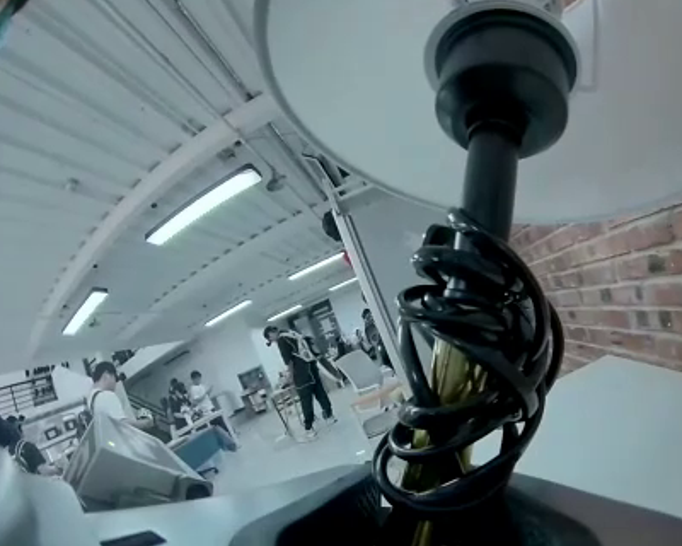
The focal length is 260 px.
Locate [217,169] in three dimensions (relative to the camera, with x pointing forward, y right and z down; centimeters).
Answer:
(240.7, -114.3, -95.6)

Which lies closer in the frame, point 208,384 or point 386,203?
point 386,203

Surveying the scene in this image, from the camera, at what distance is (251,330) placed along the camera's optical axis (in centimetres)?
420.1

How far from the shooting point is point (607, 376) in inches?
13.48

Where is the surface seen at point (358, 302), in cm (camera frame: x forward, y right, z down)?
(384.3, 25.5, 43.5)

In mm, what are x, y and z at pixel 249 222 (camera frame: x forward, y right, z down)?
(3572, -1206, -677)

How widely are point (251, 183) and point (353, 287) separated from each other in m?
2.170

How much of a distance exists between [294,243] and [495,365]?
4.204m

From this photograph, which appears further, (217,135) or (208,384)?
(208,384)

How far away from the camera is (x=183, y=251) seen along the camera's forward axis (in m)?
3.513

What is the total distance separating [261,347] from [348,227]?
359.1 cm

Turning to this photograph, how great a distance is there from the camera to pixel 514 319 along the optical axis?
64 millimetres

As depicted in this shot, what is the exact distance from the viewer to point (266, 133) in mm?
2329

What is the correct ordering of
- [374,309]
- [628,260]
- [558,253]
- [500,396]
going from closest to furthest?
1. [500,396]
2. [628,260]
3. [558,253]
4. [374,309]

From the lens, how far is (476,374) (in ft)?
0.203

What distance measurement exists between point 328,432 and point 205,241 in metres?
2.992

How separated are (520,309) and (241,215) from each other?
142.94 inches

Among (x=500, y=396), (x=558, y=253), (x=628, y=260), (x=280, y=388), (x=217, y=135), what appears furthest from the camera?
(x=280, y=388)

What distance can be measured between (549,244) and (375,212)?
63.9 cm

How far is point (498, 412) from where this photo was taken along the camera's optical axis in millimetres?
56

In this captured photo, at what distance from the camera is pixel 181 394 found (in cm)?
396.1

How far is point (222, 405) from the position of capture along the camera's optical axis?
411.8 cm

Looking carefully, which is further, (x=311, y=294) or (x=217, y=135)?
(x=311, y=294)
